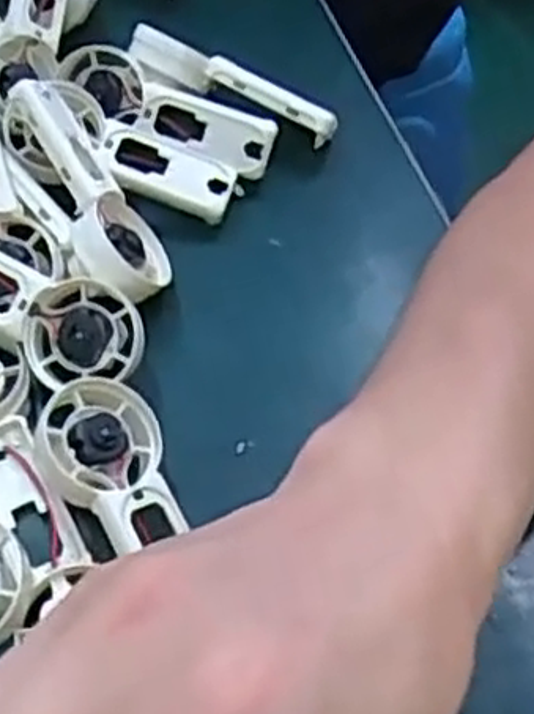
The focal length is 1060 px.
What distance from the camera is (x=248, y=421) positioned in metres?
0.379

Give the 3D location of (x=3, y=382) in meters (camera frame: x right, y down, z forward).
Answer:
(-0.091, 0.009, 0.363)

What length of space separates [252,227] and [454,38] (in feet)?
1.824

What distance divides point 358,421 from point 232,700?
0.331ft

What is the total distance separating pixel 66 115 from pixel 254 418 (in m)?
0.134

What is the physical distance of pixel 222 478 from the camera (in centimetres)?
36.6

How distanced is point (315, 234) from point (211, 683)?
0.852 feet

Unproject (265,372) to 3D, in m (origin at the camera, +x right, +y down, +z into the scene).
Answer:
(-0.001, 0.005, 0.392)

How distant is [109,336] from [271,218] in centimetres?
9.5

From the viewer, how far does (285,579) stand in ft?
0.708

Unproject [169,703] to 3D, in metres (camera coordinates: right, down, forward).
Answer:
(-0.017, 0.058, 0.188)

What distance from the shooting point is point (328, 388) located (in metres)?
0.390

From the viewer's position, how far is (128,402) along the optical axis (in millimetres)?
355

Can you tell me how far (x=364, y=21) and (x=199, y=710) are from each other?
641mm

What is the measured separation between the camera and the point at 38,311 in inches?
14.41

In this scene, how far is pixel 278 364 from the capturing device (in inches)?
15.54

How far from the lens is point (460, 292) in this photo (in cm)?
31.4

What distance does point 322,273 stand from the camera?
41.8 cm
